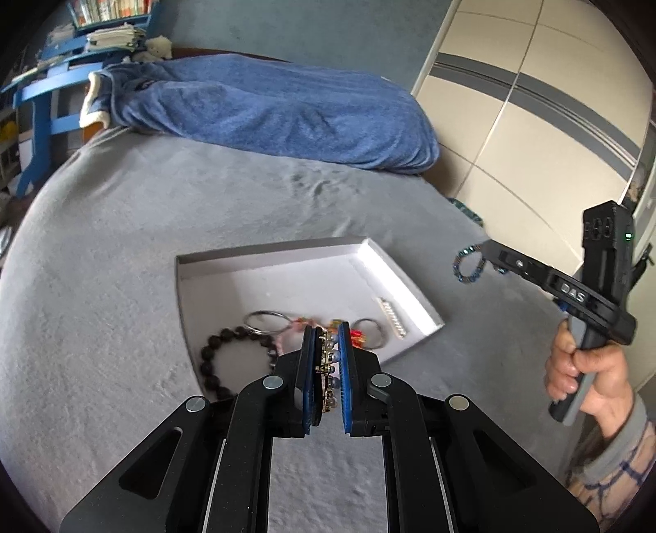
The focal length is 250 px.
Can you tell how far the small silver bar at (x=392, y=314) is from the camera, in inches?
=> 13
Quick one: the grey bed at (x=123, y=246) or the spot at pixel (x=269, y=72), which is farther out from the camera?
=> spot at pixel (x=269, y=72)
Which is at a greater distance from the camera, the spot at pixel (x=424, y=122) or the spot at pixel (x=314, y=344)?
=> spot at pixel (x=424, y=122)
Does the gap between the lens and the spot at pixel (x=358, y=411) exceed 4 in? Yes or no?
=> no
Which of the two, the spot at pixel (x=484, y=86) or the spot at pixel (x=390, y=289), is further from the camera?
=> spot at pixel (x=484, y=86)
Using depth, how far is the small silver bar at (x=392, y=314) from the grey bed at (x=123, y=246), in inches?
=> 15
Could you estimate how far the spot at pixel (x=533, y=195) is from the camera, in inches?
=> 38
